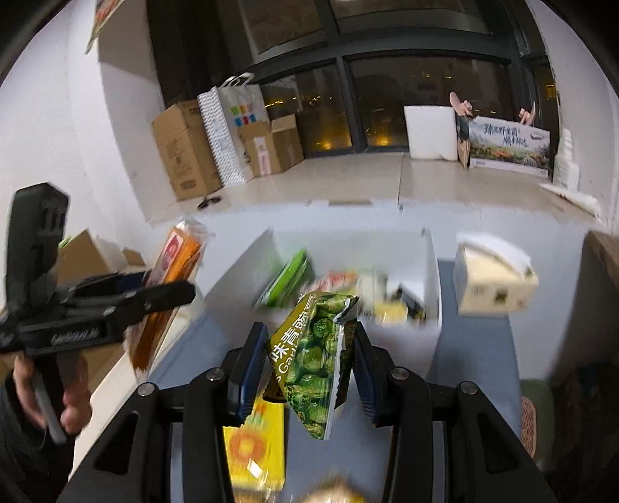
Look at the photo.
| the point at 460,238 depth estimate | 30.4cm |
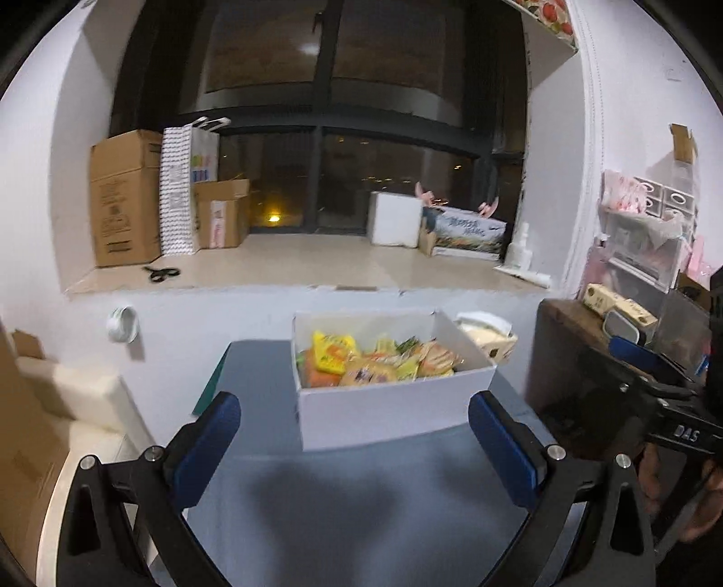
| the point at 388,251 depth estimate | 88.5cm |
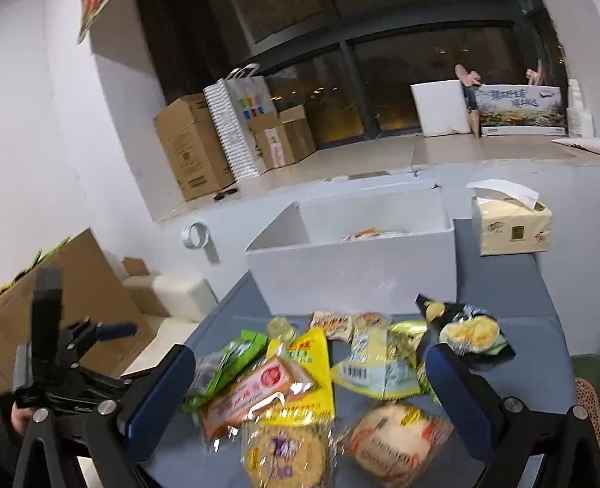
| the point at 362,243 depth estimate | 31.4cm |
